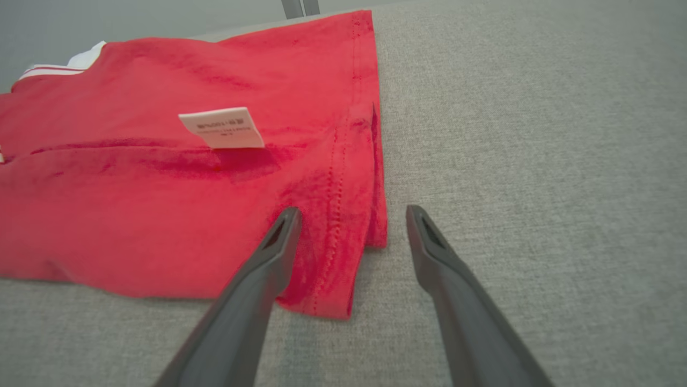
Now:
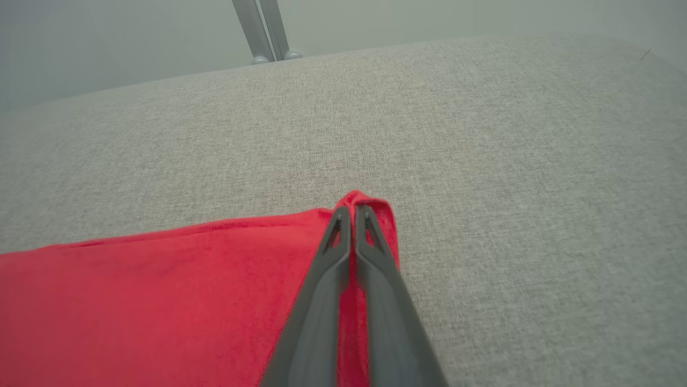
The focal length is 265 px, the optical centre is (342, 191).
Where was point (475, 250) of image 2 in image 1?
[470, 96]
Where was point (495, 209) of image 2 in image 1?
[488, 76]
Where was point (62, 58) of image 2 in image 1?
[126, 31]
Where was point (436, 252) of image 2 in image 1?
[440, 97]
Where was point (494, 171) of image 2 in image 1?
[489, 57]
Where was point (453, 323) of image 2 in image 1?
[450, 129]
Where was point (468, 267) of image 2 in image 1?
[464, 104]
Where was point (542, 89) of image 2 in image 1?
[537, 14]
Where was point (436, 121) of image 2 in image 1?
[446, 33]
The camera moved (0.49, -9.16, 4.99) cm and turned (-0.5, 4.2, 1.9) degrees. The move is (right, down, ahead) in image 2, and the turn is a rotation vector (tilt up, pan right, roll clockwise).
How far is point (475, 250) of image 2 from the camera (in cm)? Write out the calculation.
In image 1: (470, 96)
Lens distortion: small
With the camera's turn undone = (470, 96) rotated by (0.5, -4.2, -1.9) degrees = (444, 93)
Disparity in y = 93 - 250 = -157 px
Pixels from centre = 93 - 191 = -98 px
Depth = (focal length × move down - pixels from centre × move ahead) / disparity = (265 × (-9.16) - (-98) × 4.99) / (-157) = (-2427.4 - (-489.02)) / (-157) = -1938.38 / (-157) = 12.3 cm
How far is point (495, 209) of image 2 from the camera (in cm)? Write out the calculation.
In image 1: (488, 76)
Lens distortion: small
With the camera's turn undone = (488, 76) rotated by (0.5, -4.2, -1.9) degrees = (460, 73)
Disparity in y = 73 - 209 = -136 px
Pixels from centre = 73 - 191 = -118 px
Depth = (focal length × move down - pixels from centre × move ahead) / disparity = (265 × (-9.16) - (-118) × 4.99) / (-136) = (-2427.4 - (-588.82)) / (-136) = -1838.58 / (-136) = 13.5 cm
